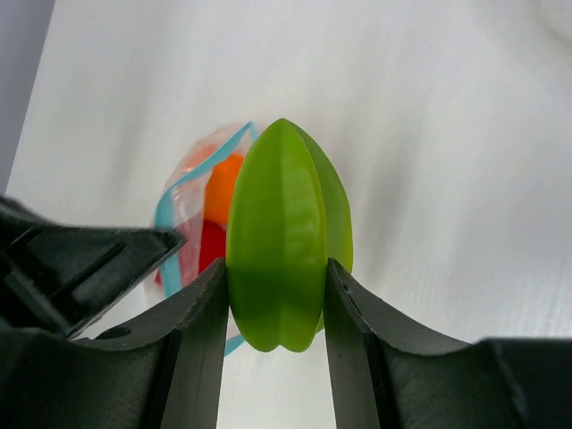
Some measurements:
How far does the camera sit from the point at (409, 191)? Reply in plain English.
Looking through the camera, the point at (409, 191) is about 292 mm away.
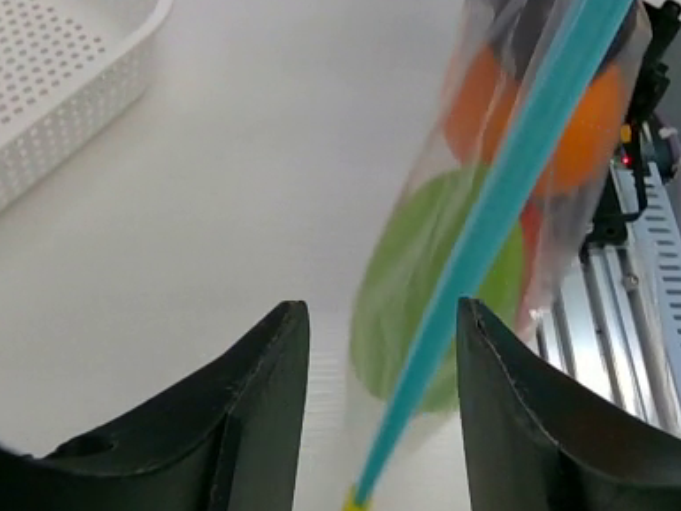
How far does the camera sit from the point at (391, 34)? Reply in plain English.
Looking through the camera, the point at (391, 34) is about 609 mm away.
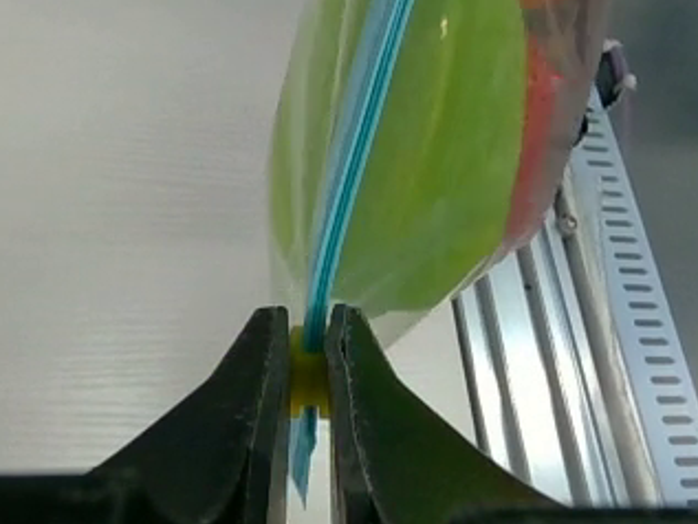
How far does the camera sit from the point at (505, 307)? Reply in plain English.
Looking through the camera, the point at (505, 307) is about 473 mm away.
